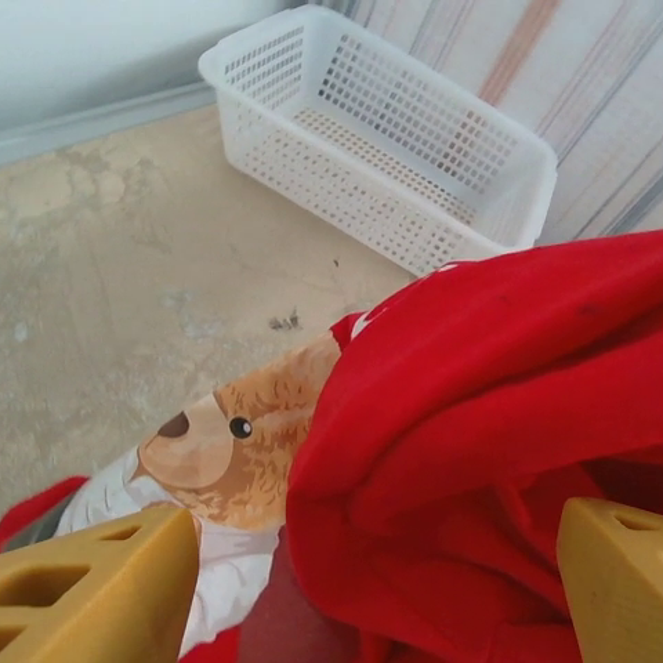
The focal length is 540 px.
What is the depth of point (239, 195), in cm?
54.7
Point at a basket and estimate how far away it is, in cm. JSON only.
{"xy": [336, 118], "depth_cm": 69.0}
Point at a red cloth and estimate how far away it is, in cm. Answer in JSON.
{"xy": [633, 369], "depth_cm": 8.6}
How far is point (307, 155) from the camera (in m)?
0.488
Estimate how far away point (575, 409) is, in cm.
8.8
